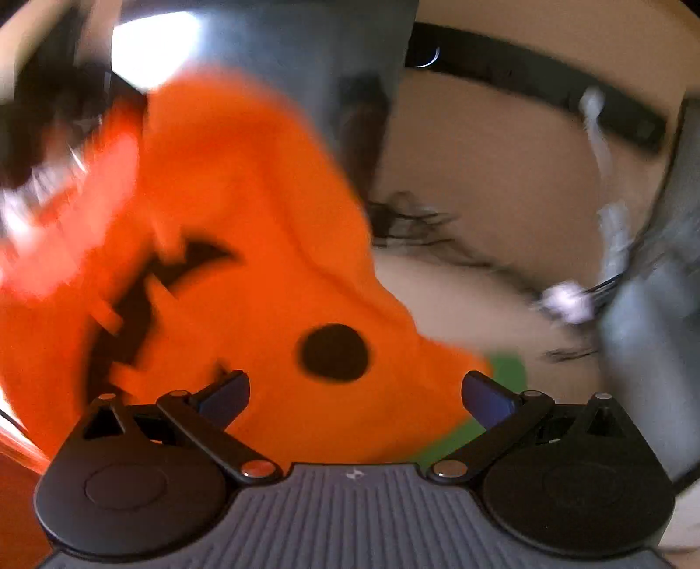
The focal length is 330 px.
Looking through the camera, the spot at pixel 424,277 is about 56.2 centimetres away.
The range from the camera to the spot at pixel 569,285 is 49.4 centimetres.
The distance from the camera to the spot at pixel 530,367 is 41.9 centimetres.
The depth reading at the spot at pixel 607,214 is 41.5 centimetres.
